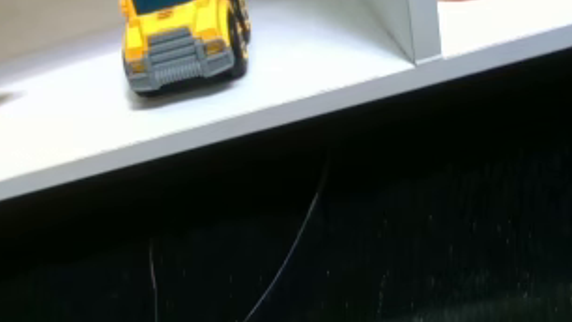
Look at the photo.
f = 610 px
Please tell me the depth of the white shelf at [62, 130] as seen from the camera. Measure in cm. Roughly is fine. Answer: about 33 centimetres
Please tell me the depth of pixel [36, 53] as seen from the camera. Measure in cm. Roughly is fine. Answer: about 45 centimetres
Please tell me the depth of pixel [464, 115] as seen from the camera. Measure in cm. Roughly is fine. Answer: about 42 centimetres
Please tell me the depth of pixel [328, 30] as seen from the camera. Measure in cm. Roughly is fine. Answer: about 35 centimetres
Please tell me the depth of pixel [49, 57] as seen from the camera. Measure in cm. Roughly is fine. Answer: about 43 centimetres
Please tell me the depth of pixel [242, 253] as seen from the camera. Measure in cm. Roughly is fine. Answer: about 35 centimetres
